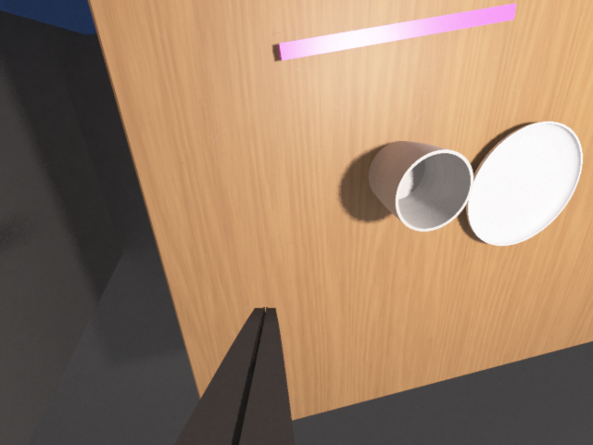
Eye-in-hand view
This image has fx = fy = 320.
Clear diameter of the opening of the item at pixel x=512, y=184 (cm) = 14.5
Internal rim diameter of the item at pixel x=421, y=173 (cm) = 7.0
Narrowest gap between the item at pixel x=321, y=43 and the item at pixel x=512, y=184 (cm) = 10.4
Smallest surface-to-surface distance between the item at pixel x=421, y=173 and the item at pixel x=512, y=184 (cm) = 5.1
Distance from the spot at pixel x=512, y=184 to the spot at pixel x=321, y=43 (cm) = 28.2
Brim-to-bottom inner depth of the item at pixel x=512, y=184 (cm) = 1.3
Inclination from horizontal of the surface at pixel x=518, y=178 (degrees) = 0
